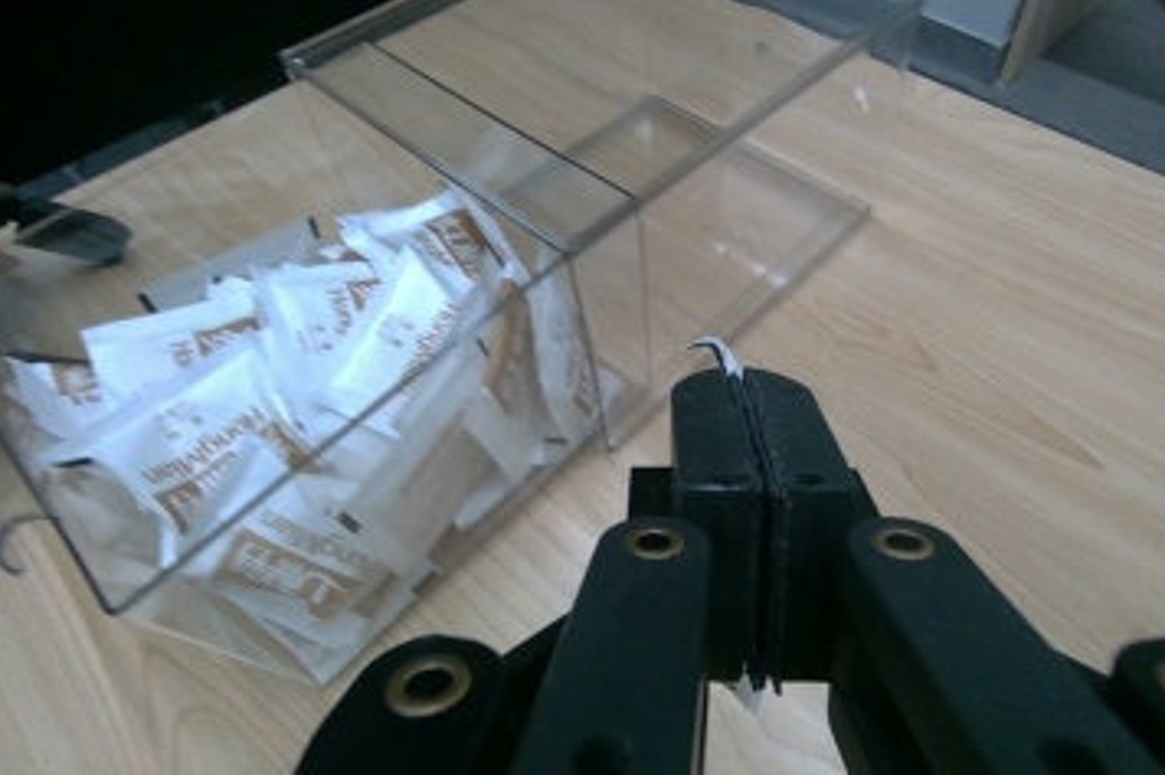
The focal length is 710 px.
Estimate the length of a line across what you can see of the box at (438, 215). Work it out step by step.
Physical size ~ 18.6 cm
Edges: (298, 46), (621, 437)
Size in pixels = sqrt((621 - 298)**2 + (437 - 46)**2) = 507 px
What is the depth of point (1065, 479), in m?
0.270
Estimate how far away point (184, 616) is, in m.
0.245
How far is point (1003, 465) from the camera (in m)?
0.274
